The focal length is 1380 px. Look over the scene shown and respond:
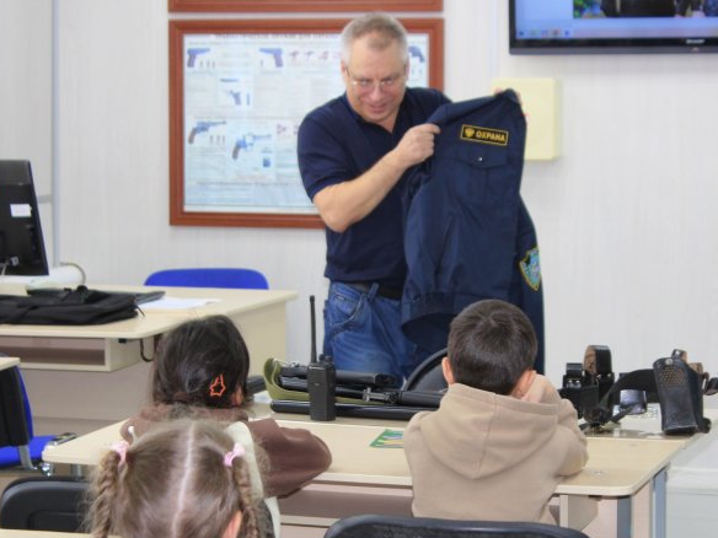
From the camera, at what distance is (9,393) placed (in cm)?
401

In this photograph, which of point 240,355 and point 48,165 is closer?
point 240,355

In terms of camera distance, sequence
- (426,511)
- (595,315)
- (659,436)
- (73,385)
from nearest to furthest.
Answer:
(426,511) < (659,436) < (73,385) < (595,315)

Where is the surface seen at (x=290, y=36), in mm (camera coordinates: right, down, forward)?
(-290, -992, 5924)

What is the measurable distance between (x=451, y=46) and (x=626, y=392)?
9.29 feet

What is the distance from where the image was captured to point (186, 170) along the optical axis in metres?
6.15

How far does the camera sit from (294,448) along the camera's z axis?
8.87 feet

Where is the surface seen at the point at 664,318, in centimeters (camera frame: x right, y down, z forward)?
(123, 20, 554)

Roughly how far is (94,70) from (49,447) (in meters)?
3.54

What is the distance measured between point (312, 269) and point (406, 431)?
3.43 metres

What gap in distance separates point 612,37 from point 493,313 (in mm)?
3050

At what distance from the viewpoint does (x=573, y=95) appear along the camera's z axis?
5.58 meters

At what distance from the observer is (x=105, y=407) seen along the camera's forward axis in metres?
4.68

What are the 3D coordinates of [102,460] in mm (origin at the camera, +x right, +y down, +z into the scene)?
(-315, 235, 1713)

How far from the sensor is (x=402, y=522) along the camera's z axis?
225 centimetres

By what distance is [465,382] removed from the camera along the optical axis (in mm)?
2633

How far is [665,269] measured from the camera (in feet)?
18.1

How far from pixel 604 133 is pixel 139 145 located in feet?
6.82

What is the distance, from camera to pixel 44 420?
4753 millimetres

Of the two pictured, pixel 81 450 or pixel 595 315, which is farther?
pixel 595 315

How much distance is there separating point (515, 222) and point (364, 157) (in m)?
0.46

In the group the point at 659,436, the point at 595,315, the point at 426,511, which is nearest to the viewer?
the point at 426,511

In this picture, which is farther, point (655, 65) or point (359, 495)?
point (655, 65)
